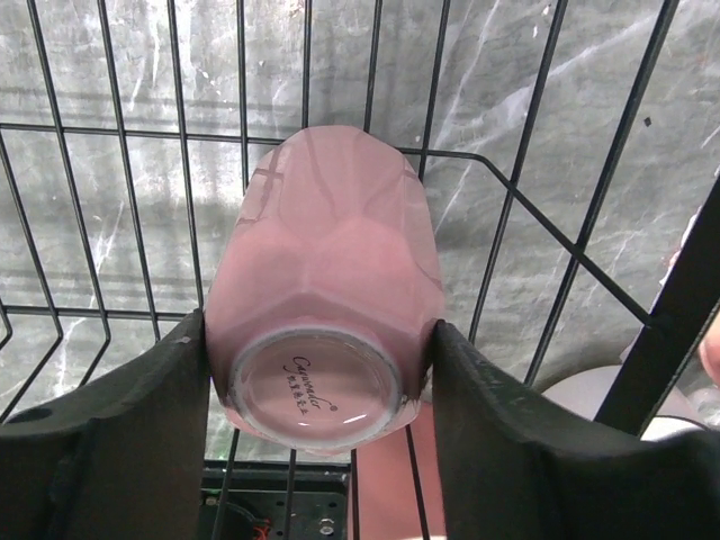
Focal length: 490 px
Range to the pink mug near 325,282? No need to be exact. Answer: 12 cm
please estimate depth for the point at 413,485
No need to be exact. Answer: 26 cm
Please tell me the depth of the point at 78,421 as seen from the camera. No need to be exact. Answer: 7 cm
